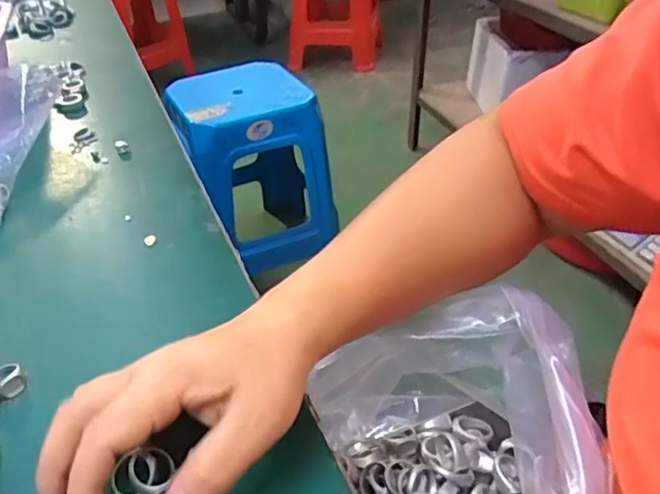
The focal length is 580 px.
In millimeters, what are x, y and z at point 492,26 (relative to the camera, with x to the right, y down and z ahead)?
(393, -553, 1551)

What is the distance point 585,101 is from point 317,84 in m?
2.03

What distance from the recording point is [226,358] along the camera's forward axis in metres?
0.25

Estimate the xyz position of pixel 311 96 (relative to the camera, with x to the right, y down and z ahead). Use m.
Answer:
(-0.046, -0.311, 1.215)

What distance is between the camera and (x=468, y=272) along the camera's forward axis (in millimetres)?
340

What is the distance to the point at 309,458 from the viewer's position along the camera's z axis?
282mm

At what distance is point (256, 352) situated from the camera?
0.26 m

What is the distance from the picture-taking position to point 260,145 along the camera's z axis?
1.21 metres

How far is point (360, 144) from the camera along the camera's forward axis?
1.89 metres

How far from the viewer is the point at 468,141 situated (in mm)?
348

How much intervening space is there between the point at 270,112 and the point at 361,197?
707mm

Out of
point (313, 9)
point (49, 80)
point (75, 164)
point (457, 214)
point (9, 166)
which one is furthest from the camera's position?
point (313, 9)

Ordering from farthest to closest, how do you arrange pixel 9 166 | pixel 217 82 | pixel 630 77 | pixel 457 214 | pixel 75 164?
pixel 217 82 → pixel 75 164 → pixel 9 166 → pixel 457 214 → pixel 630 77

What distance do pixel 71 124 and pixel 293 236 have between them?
74.5cm

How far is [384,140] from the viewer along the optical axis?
1.99 metres

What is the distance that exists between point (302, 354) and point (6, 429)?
17.5 cm

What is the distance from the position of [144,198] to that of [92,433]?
0.938ft

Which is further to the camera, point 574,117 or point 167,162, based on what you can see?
point 167,162

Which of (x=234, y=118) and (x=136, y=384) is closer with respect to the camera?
(x=136, y=384)

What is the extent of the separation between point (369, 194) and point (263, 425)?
1.67 m

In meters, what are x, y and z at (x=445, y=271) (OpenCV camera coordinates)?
(0.061, 0.014, 0.332)

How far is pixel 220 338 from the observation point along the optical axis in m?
0.27

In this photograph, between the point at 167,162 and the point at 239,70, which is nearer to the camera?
the point at 167,162
